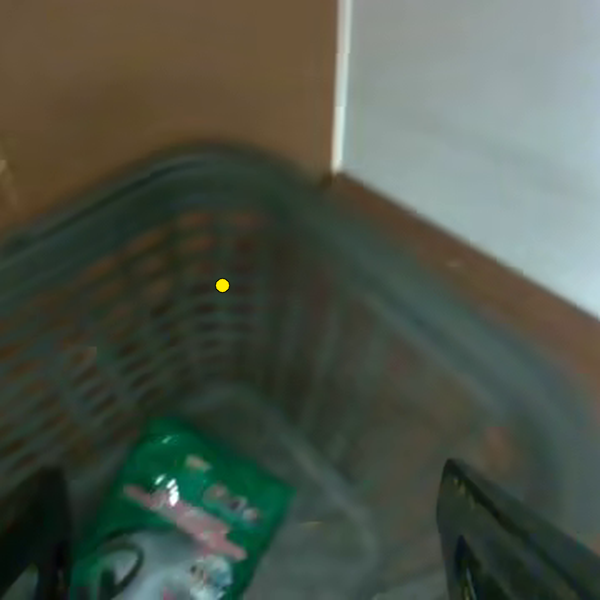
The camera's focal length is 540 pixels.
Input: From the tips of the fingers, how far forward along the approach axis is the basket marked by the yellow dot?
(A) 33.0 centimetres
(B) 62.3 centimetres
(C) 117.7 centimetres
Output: (A)
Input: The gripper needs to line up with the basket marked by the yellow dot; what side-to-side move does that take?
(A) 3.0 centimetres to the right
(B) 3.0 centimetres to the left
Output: (B)
